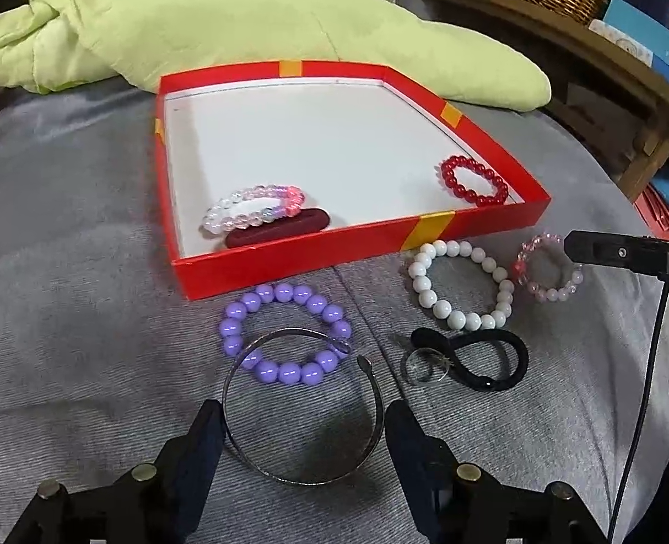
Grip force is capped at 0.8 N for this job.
Checking: how far is the shallow red cardboard tray near [358, 243] from my camera right now? In centimeters, please. Roughly is fine. Don't use digits.
Answer:
Seventeen centimetres.
Tell me how far into the scene point [184, 264] sits, measured from the camera. In centimeters, please. Roughly is fine. Don't use digits.
Answer:
Thirteen centimetres.
In this photo, does point [416, 148] lie less than 47 centimetres from the point the shot was taken from?
Answer:
Yep.
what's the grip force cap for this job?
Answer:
The grip force cap is 0.8 N.
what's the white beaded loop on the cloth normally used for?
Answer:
It's normally worn around the wrist as jewelry.
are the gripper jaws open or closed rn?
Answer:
The jaws are open, with a clear gap between them.
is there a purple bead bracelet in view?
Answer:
Yes, there is.
Depth to point [514, 321], please. In centimeters, please. Roughly is fine. Don't use digits.
Answer:
Seventeen centimetres.
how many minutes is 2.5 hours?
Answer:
2.5 hours is 150 minutes.
